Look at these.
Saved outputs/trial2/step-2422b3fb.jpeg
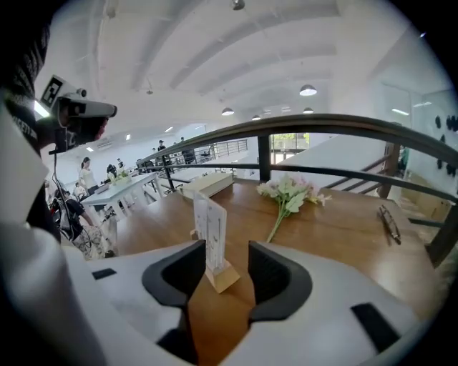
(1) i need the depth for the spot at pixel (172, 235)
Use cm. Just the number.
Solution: 26.7
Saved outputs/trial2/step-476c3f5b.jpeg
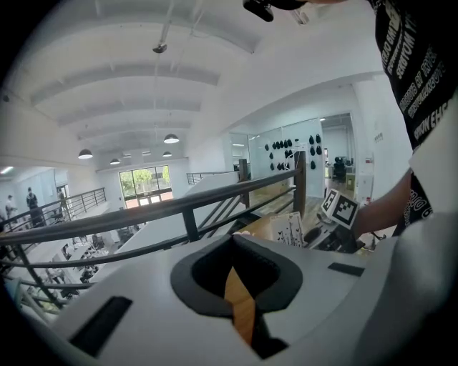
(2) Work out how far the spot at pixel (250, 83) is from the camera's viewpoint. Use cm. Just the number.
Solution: 180.6
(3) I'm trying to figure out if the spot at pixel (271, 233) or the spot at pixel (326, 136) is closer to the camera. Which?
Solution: spot at pixel (271, 233)
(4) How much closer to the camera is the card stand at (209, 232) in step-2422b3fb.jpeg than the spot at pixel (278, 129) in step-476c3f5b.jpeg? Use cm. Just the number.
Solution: 332.5
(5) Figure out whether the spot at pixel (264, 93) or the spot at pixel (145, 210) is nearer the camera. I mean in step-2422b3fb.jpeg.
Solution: spot at pixel (145, 210)
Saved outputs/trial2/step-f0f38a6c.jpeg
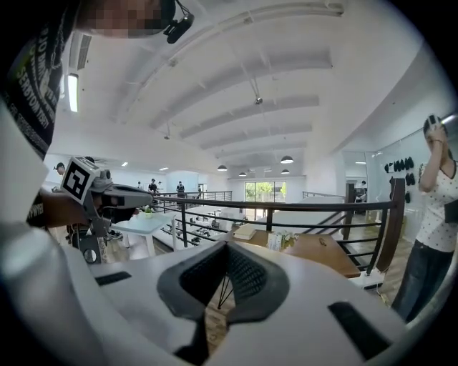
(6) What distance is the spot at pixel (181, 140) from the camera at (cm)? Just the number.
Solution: 475.4
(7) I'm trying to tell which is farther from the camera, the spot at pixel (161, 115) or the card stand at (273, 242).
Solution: spot at pixel (161, 115)
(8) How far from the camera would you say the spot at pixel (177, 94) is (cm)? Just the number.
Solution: 221.0
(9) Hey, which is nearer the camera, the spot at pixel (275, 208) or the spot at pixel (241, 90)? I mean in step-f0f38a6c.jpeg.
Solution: spot at pixel (275, 208)
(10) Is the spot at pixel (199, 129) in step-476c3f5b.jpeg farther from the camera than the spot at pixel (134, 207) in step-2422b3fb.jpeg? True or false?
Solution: True
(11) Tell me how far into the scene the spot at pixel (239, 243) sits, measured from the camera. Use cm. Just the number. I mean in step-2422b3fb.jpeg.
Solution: 21.8
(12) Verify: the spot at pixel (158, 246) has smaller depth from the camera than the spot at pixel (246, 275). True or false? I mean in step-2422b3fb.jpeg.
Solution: False
